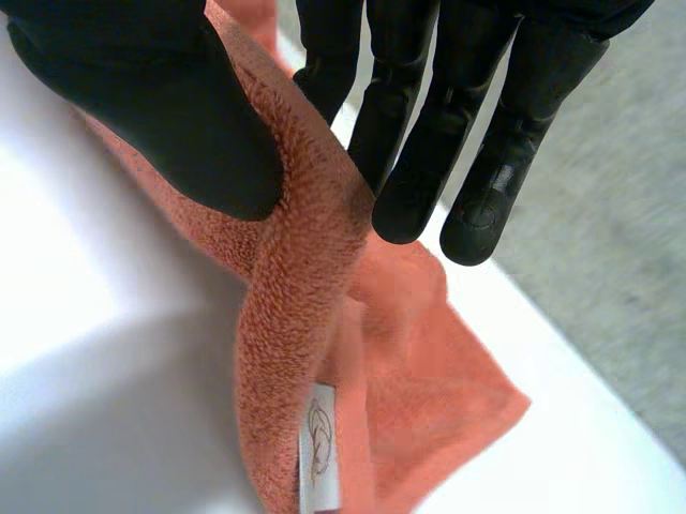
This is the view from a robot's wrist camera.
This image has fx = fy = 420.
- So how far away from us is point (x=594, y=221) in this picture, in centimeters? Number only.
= 58.8
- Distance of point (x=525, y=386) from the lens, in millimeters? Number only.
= 474
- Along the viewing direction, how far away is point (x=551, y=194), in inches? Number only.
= 24.0
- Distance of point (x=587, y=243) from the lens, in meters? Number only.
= 0.596
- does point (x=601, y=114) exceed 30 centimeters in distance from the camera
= Yes
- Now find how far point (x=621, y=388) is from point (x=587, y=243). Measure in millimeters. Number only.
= 216
